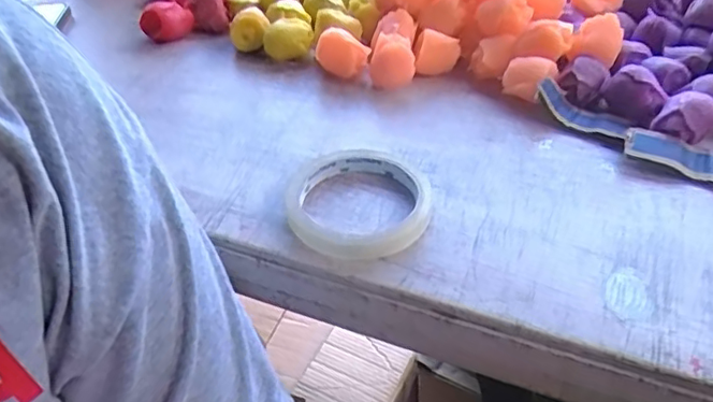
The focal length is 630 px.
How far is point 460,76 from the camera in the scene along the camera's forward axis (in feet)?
1.715

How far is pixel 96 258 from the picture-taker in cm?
22.1

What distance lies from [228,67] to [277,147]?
0.148 m

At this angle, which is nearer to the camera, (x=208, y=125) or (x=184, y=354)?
(x=184, y=354)

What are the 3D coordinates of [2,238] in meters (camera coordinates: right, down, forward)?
(-0.111, 0.012, 0.195)

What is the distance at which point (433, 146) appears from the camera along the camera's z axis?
0.445m

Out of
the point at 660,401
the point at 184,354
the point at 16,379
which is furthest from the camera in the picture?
the point at 660,401

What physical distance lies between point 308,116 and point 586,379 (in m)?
0.270

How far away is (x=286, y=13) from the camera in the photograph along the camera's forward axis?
554 millimetres

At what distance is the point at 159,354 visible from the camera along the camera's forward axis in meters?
0.259

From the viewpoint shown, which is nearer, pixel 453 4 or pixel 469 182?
pixel 469 182

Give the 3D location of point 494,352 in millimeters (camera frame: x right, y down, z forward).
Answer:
(76, 83, 346)

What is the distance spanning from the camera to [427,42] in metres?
0.514

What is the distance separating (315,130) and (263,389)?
206 mm

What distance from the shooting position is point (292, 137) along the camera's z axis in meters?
0.459

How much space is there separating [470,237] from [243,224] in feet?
0.464

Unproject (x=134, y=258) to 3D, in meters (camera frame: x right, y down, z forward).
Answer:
(-0.081, 0.021, 0.229)

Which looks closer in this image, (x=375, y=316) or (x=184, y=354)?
(x=184, y=354)

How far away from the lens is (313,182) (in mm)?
409

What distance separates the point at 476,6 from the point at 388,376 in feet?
1.869

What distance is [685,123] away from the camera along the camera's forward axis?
44.1 centimetres

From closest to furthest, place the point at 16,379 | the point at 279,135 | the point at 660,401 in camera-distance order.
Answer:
the point at 16,379, the point at 660,401, the point at 279,135

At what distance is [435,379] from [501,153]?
0.347m
